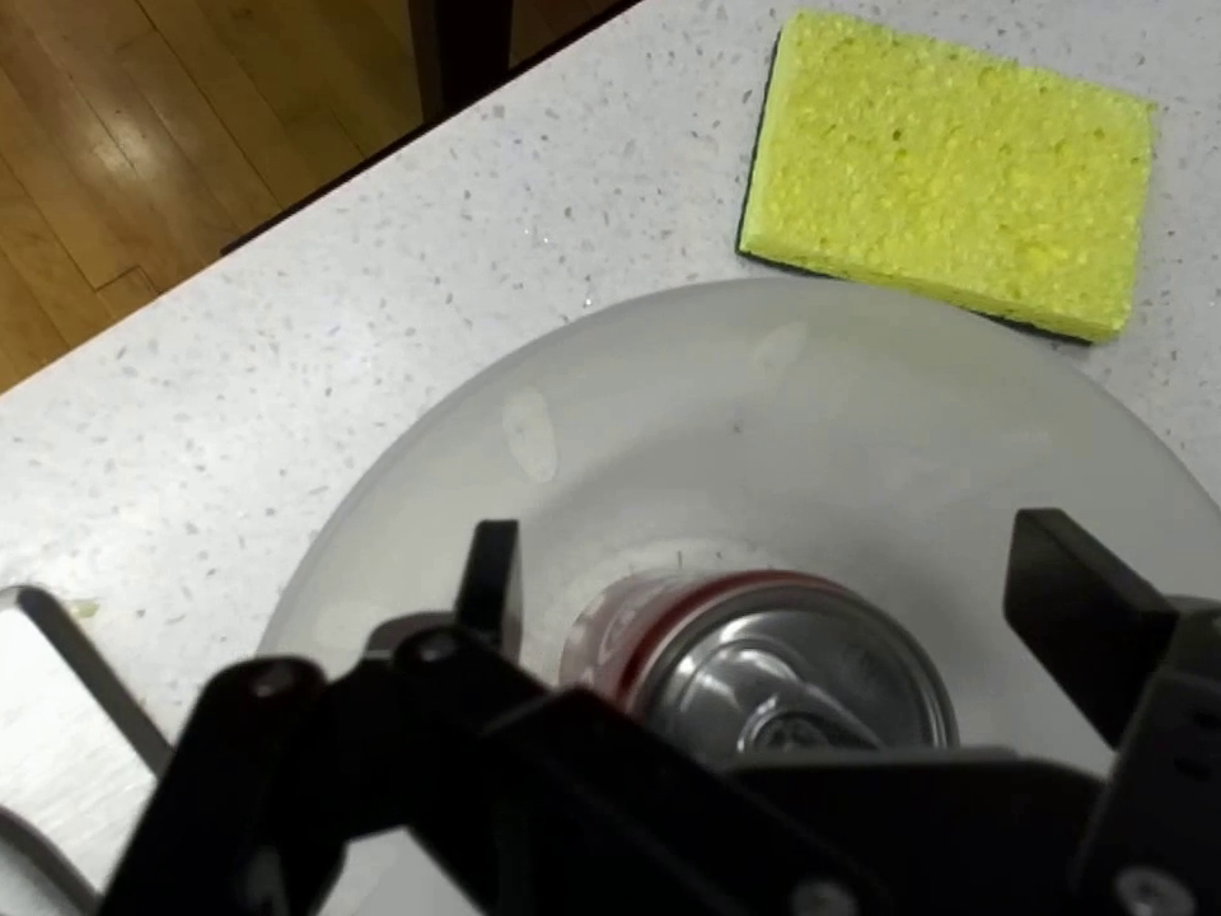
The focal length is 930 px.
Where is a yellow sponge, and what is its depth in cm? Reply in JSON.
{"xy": [953, 180], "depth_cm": 26.3}
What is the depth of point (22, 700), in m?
0.22
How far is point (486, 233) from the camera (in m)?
0.26
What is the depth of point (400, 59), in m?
1.14
